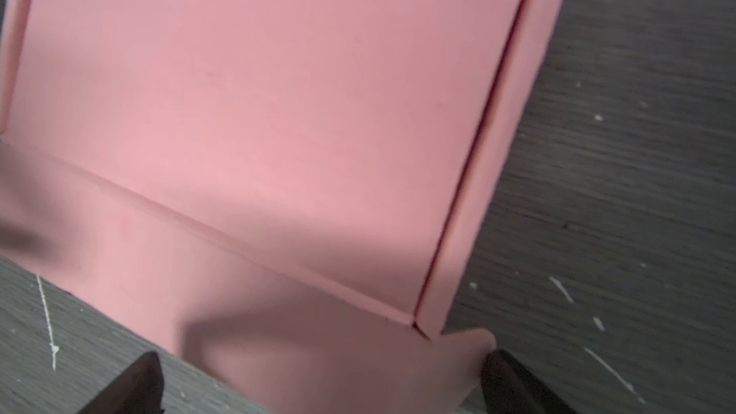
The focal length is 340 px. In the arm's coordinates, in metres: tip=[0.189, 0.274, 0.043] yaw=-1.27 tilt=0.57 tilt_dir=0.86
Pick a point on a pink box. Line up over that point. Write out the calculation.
Pink box: at (274, 36)
Spot straight below the gripper: (322, 368)
Gap right in the picture ≈ -0.009 m
Gap up in the picture ≈ 0.082 m
Picture right, in the arm's axes = (cos(yaw), sin(yaw)) = (cos(-1.27), sin(-1.27)) = (0.296, -0.955)
Picture up, in the arm's axes = (-sin(yaw), cos(yaw)) = (0.955, 0.296)
Move = gap right × picture right + gap up × picture up = -0.009 × (0.296, -0.955) + 0.082 × (0.955, 0.296) = (0.076, 0.033) m
Goal = tip + move = (0.189, 0.274) + (0.076, 0.033) = (0.265, 0.307) m
Length of the move = √(0.076² + 0.033²) = 0.083 m
Lined up before moving (within 0.02 m)? 0.083 ≥ 0.02, so no
